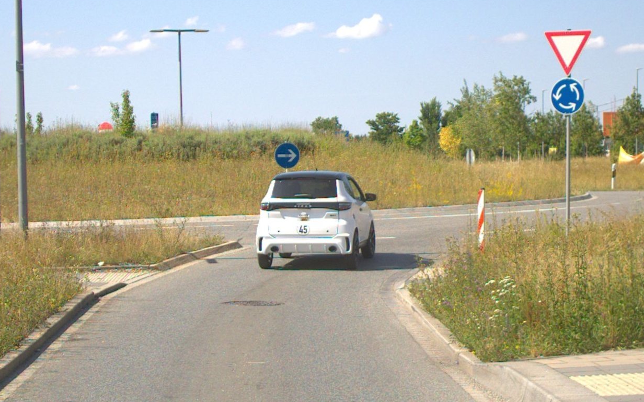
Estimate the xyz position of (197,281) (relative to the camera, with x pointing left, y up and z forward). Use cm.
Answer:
(173, -112, 2496)

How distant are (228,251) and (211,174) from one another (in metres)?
13.6

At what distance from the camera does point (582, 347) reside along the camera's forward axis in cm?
1468

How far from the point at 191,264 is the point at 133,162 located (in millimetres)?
16707

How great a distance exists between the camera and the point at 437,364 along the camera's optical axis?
15738mm

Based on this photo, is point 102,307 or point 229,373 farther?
point 102,307

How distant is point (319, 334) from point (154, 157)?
2710cm

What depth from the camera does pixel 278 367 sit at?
49.9ft

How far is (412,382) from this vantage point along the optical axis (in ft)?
46.3

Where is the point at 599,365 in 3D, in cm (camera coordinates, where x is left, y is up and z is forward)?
(-208, -123, 1350)

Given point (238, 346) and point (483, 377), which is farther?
point (238, 346)

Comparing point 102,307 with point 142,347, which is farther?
point 102,307

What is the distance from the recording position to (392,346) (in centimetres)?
1714

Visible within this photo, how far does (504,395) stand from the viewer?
43.6 ft

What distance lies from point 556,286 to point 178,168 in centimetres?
2978

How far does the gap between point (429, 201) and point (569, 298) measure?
26.6 meters

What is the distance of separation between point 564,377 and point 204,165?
32.0 m

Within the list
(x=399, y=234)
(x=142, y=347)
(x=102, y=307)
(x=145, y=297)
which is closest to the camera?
(x=142, y=347)

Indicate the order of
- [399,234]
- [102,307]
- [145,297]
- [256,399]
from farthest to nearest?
[399,234] → [145,297] → [102,307] → [256,399]

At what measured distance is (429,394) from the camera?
529 inches

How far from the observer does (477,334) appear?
16253 millimetres

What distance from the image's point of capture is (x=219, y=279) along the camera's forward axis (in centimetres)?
2525

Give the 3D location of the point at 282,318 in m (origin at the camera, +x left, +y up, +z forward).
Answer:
(0.44, -1.28, 19.71)
